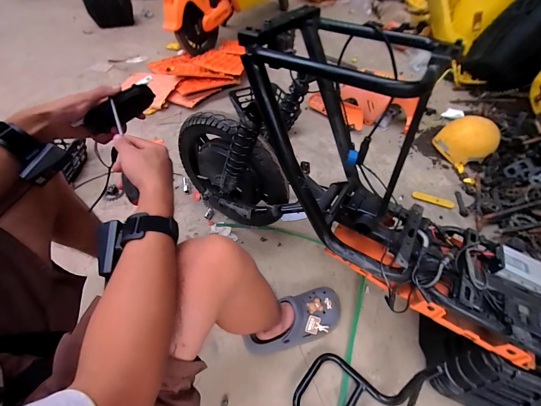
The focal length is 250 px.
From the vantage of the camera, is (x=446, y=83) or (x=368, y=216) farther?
(x=446, y=83)

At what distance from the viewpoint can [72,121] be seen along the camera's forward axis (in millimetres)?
425

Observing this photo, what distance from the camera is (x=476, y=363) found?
0.51 m

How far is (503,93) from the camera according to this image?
132.8 cm

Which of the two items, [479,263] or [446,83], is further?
[446,83]

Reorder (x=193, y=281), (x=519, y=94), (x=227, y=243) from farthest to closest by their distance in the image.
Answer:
(x=519, y=94) > (x=227, y=243) > (x=193, y=281)

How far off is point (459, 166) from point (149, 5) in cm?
258.8

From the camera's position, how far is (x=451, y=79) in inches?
59.71

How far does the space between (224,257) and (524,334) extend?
0.52 m

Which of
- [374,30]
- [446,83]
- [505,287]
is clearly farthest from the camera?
[446,83]

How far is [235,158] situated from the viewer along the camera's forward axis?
529mm

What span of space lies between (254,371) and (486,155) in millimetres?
1189

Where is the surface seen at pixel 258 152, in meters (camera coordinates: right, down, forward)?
(-0.029, -0.123, 0.616)

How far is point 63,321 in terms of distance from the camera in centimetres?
42.9

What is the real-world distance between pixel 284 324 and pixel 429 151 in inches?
40.10

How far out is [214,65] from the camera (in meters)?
1.39

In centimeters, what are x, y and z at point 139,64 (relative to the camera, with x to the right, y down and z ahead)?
(-81.4, -85.9, 157.9)

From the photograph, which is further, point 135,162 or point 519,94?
point 519,94

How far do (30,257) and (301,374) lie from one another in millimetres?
618

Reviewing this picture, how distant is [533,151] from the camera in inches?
39.54

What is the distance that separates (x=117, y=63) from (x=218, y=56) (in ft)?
2.34

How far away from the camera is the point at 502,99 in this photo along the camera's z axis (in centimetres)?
134.3

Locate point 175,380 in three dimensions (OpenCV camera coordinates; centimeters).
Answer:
(-10.7, 19.9, 28.5)
